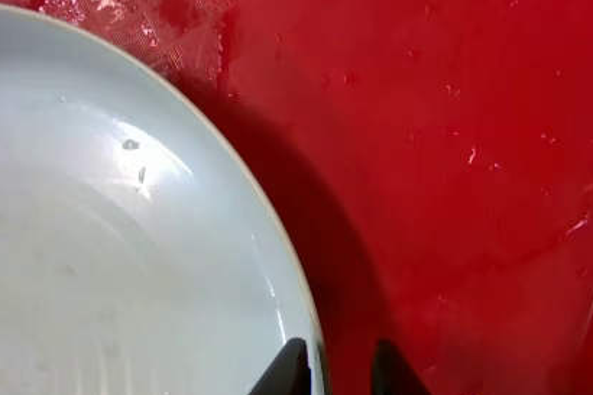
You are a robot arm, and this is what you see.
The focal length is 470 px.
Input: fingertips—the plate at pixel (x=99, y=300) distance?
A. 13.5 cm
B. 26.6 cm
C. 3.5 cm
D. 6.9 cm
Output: D. 6.9 cm
